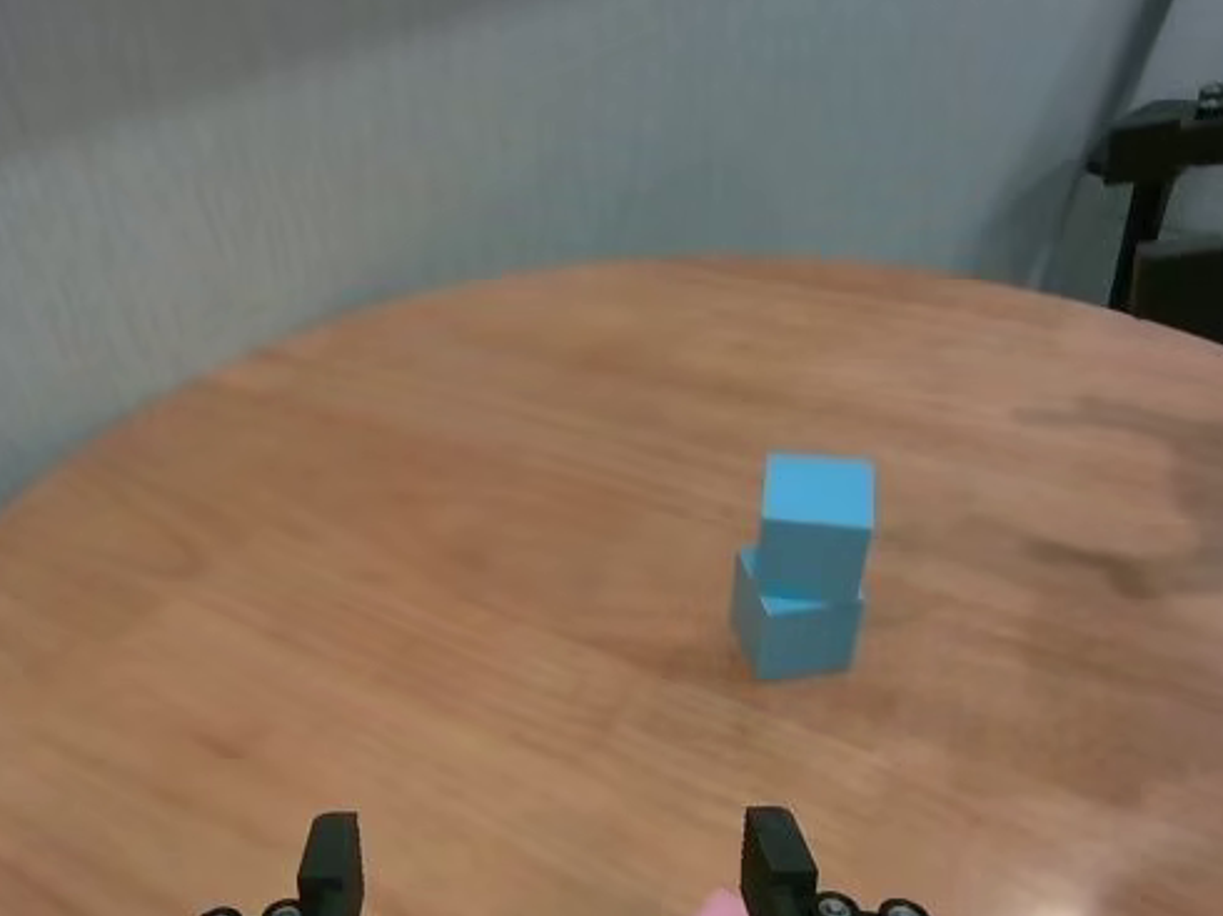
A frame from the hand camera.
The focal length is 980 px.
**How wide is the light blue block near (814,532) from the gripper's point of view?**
3.0 cm.

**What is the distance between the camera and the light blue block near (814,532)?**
26.9 cm.

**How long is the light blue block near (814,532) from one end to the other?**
4.2 cm.

